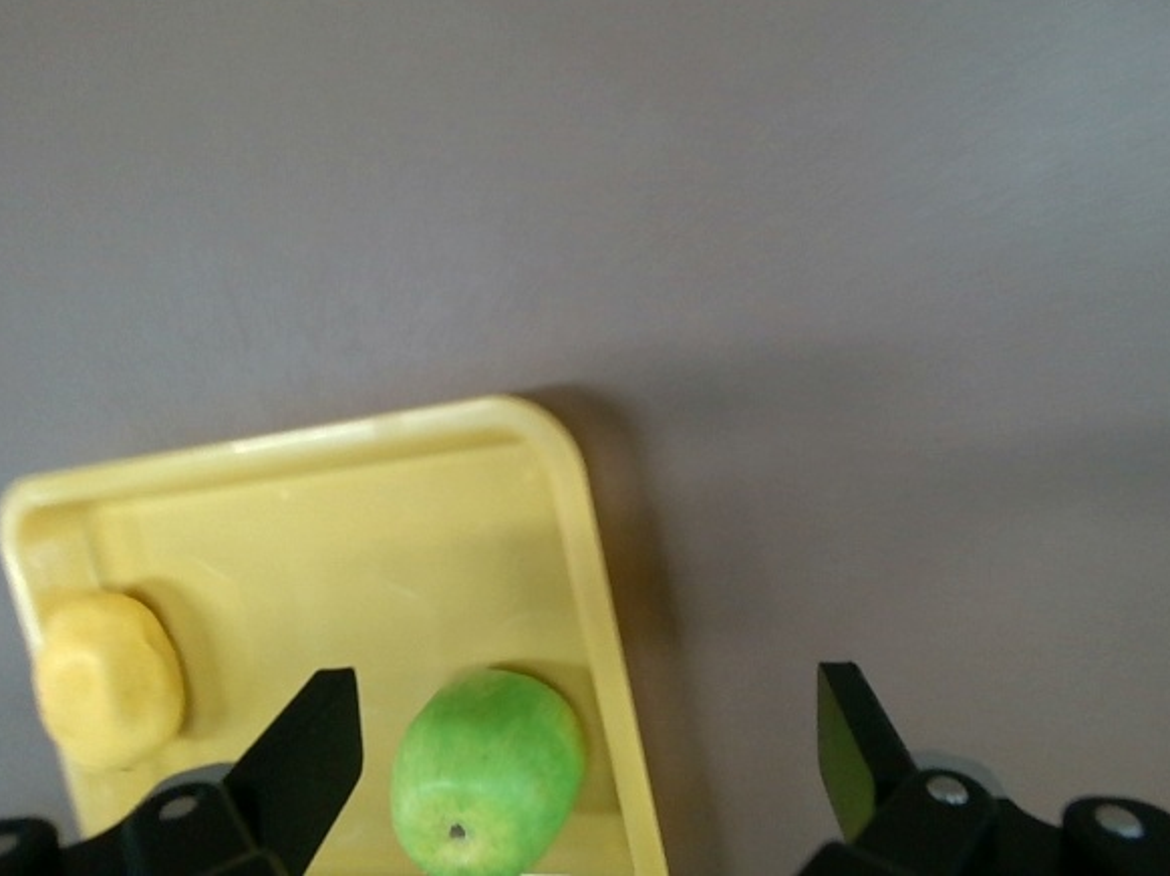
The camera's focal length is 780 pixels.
<question>Which side of the apple is the midpoint between the potato and the apple, left or right?
(a) left
(b) right</question>
<answer>(a) left</answer>
<question>If you rotated the image a half turn, which side of the apple would the potato be on, left or right?
(a) left
(b) right</question>
<answer>(b) right</answer>
